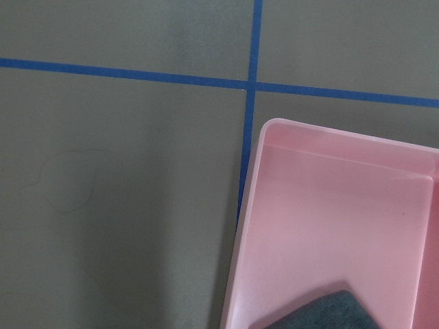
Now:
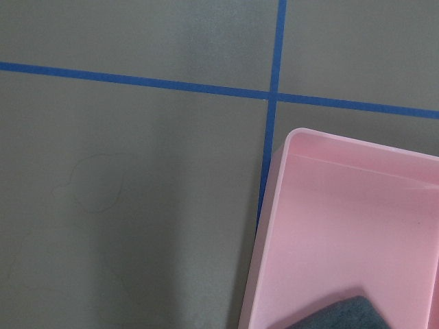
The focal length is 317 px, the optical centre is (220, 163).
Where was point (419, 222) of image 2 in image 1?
[404, 213]
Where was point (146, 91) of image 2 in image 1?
[117, 83]
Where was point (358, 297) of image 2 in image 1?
[342, 291]
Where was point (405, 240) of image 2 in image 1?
[389, 232]
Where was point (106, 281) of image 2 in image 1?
[81, 283]
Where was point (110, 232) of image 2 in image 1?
[83, 231]
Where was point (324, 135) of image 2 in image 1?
[301, 125]
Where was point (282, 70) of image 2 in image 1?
[260, 58]
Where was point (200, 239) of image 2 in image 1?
[178, 237]
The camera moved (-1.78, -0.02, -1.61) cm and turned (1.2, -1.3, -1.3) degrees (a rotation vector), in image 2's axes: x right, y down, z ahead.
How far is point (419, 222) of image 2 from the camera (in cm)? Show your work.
Match in image 1: (404, 213)
Lens distortion: small
Corrected for the turn = (404, 213) rotated by (-1.2, 1.3, 1.3) degrees = (413, 225)
Parallax in x = 413 − 419 = -6 px, too small to triangulate
Depth by eye ≈ 38.7 cm
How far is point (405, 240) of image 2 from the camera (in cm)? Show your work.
Match in image 1: (389, 232)
Lens distortion: small
Corrected for the turn = (389, 232) rotated by (-1.2, 1.3, 1.3) degrees = (397, 244)
Parallax in x = 397 − 405 = -8 px, too small to triangulate
Depth by eye ≈ 38.5 cm
